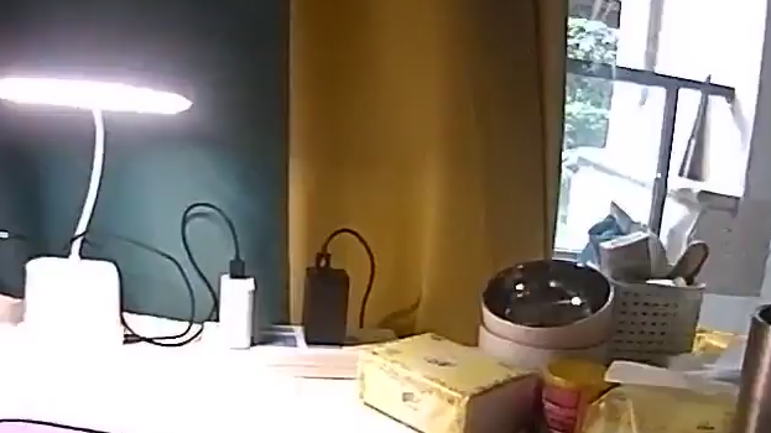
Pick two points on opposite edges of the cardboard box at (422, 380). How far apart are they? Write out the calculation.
Physical size ≈ 15.1 cm
Endpoints: (362, 355), (528, 425)
Size in pixels = √((528 − 362)² + (425 − 355)²) = 180 px
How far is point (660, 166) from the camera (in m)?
2.43
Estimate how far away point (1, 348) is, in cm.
66.8
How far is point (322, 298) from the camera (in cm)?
70.2
